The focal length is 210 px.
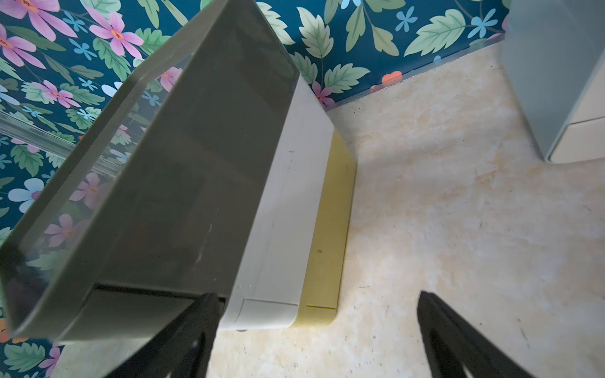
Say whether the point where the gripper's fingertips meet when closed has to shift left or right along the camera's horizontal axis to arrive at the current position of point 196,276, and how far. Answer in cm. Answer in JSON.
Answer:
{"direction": "left", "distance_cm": 6.2}

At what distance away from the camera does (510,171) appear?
207mm

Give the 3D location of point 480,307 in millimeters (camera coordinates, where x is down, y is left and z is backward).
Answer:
(96, -139, -176)

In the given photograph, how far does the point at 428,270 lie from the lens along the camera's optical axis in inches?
8.07

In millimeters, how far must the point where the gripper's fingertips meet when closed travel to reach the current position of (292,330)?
187

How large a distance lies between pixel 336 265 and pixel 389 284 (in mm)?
56

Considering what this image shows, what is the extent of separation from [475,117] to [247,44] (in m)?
0.26

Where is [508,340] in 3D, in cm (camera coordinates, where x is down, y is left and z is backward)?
(11.1, -14.8, -16.0)

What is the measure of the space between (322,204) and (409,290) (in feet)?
0.37

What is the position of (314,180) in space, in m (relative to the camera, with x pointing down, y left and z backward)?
(-0.004, -0.003, -0.220)

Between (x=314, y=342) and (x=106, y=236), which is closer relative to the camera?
(x=106, y=236)

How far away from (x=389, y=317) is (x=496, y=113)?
236mm

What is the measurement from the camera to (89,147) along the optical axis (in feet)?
0.70

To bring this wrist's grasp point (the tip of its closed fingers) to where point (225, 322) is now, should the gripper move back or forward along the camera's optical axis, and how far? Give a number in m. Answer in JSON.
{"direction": "forward", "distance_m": 0.030}

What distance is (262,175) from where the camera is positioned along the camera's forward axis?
6.46 inches

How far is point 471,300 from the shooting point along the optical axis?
18.0cm

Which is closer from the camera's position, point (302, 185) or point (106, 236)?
point (106, 236)

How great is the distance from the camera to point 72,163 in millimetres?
208

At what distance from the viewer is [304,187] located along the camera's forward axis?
0.673 feet

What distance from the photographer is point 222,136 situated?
0.455 feet

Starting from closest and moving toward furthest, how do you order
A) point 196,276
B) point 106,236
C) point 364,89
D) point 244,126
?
point 106,236 → point 196,276 → point 244,126 → point 364,89

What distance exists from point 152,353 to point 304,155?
0.555ft

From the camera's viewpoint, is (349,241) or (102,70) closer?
(349,241)

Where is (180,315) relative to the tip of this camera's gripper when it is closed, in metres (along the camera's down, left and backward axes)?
(-0.007, 0.048, 0.019)

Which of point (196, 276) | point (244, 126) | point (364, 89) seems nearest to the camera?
point (196, 276)

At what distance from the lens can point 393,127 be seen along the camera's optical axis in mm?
300

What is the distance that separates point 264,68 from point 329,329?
0.804 feet
